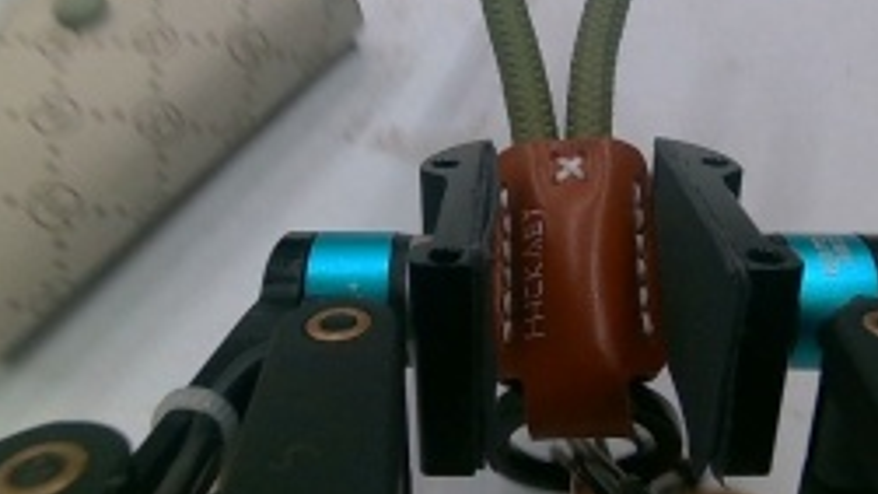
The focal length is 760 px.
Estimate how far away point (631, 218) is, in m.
0.11
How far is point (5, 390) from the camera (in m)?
0.15
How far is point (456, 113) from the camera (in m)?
0.18
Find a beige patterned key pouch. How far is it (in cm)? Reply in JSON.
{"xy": [75, 201], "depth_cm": 14.3}
